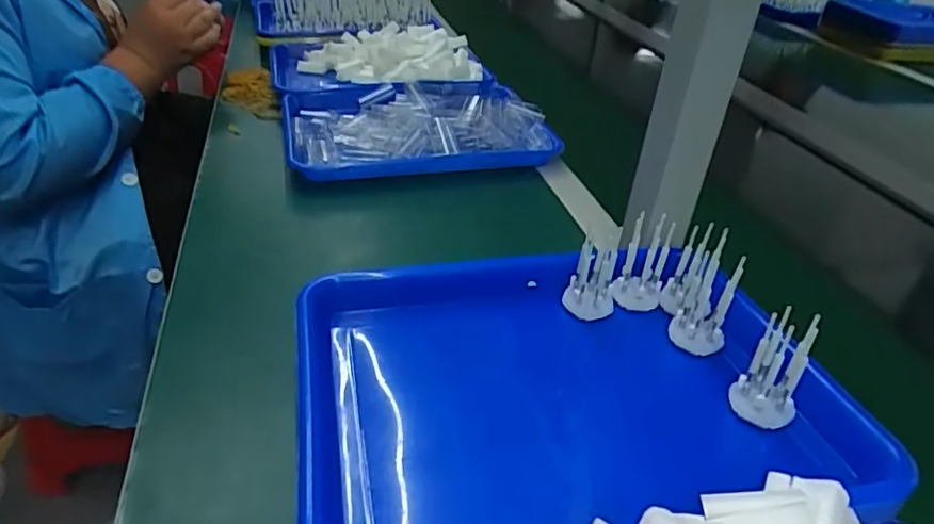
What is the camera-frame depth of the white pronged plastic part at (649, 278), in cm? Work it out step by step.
Edges: (662, 214), (641, 312)
Actual size parallel to the image plane ≈ 7.9 cm
Size in the image = √((662 - 641)² + (312 - 214)²) = 100 px
Focal length ≈ 600 px
Distance from the camera = focal length · actual size / size in the image = 600 · 7.9 / 100 = 47.4 cm
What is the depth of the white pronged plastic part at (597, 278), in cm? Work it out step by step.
Edges: (590, 234), (581, 320)
Actual size parallel to the image plane ≈ 6.7 cm
Size in the image = √((590 - 581)² + (320 - 234)²) = 86 px
Distance from the camera = focal length · actual size / size in the image = 600 · 6.7 / 86 = 46.7 cm
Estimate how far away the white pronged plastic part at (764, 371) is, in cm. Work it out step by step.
Edges: (789, 305), (755, 426)
Actual size parallel to the image plane ≈ 7.8 cm
Size in the image = √((789 - 755)² + (426 - 305)²) = 126 px
Distance from the camera = focal length · actual size / size in the image = 600 · 7.8 / 126 = 37.1 cm
